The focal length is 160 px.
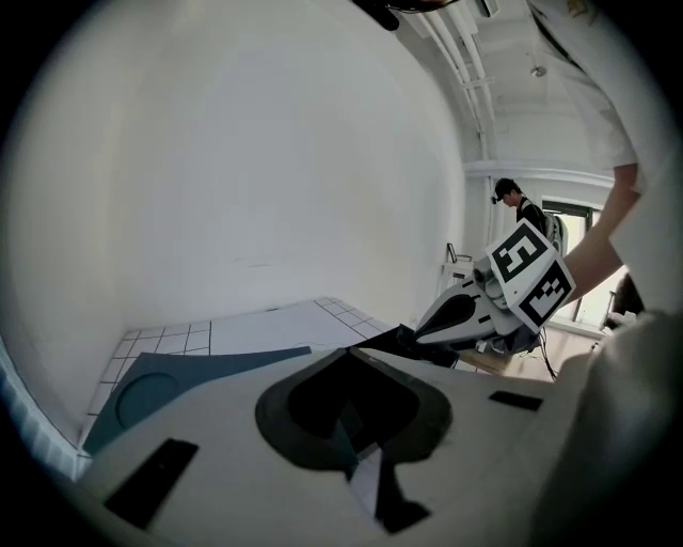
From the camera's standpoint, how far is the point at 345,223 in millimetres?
541

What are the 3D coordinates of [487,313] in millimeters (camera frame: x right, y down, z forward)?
(152, 44, 134)

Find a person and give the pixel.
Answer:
(512, 203)

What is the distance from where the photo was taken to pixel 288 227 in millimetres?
418

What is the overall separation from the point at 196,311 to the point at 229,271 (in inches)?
5.04

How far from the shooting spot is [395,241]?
764mm

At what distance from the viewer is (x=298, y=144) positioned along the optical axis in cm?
37.7

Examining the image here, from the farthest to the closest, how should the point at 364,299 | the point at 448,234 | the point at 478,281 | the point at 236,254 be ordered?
1. the point at 448,234
2. the point at 364,299
3. the point at 236,254
4. the point at 478,281

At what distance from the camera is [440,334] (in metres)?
0.167

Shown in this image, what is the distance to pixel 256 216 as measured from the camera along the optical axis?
0.359 m

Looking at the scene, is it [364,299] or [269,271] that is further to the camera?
[364,299]

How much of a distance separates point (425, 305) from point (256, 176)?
53.38 inches

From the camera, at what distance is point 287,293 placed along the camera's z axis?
452mm

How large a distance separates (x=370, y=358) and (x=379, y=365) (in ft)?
0.035

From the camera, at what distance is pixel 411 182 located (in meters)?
0.780

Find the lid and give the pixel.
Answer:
(161, 391)

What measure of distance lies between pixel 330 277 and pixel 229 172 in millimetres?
414

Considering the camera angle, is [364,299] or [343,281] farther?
[364,299]

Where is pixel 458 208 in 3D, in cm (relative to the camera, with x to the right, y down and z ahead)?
(130.7, -72.2, 153.3)
